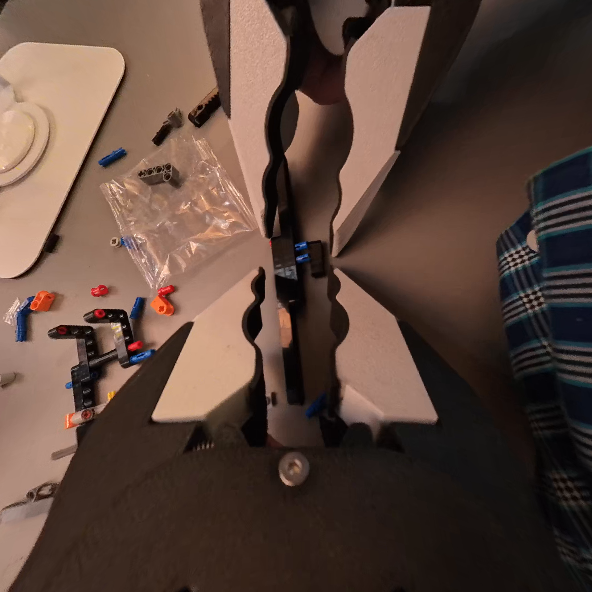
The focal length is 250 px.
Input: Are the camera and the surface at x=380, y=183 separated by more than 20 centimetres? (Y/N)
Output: N.
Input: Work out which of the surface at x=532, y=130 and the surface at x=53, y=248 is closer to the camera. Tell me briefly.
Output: Should be the surface at x=532, y=130.
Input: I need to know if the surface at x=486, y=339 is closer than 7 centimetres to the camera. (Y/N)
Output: N.
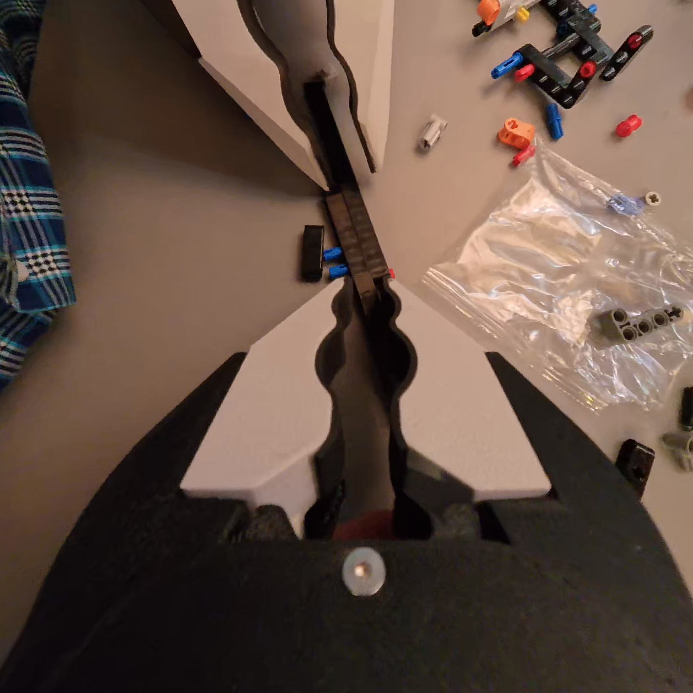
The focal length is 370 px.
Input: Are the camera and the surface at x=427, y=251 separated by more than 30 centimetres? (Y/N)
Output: N.
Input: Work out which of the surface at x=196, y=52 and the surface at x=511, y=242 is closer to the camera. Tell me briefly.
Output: Should be the surface at x=196, y=52.
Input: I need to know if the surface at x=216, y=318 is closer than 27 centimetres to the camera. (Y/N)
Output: Y.
